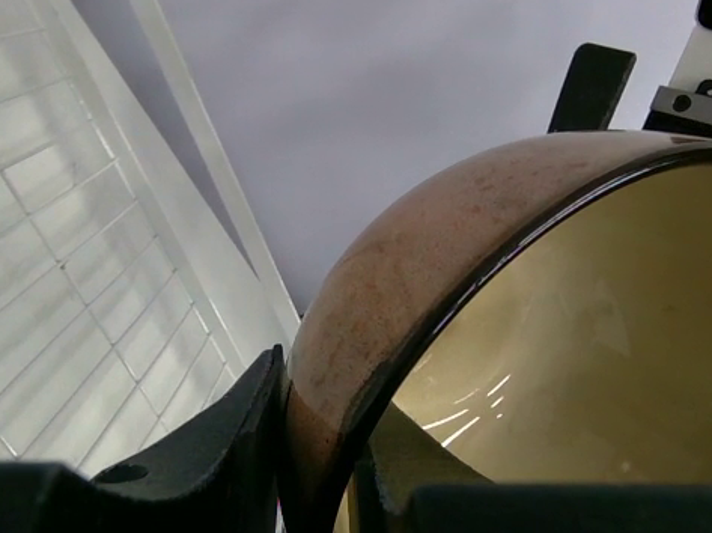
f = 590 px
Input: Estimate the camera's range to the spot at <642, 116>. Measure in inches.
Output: 20.0 inches
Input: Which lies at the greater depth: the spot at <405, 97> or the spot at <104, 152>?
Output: the spot at <405, 97>
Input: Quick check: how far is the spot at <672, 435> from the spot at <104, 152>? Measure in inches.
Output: 15.3 inches
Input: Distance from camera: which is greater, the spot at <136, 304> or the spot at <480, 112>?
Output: the spot at <480, 112>
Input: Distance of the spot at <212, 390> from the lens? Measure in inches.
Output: 18.8 inches
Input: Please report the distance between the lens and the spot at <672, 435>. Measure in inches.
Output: 6.5 inches
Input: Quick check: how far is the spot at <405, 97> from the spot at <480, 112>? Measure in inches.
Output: 2.7 inches
